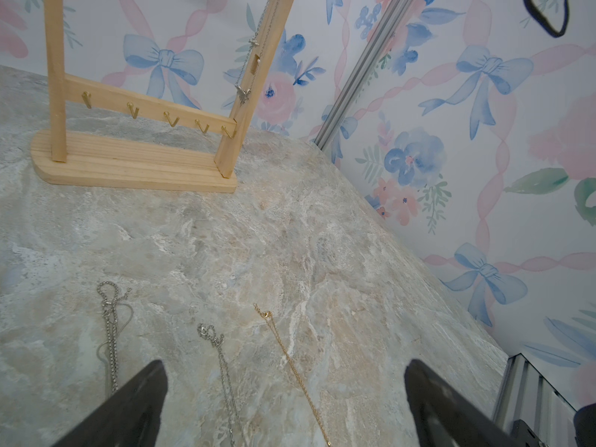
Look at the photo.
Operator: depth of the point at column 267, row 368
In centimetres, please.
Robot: approx. 24.5 centimetres
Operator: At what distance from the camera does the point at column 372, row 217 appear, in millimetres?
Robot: approx. 640 millimetres
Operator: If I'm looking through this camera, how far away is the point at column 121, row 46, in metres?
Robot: approx. 0.428 metres
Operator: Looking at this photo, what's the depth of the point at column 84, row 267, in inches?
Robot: approx. 8.7 inches
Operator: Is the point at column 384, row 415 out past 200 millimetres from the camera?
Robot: yes
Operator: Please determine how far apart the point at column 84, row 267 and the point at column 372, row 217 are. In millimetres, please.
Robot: approx. 570 millimetres
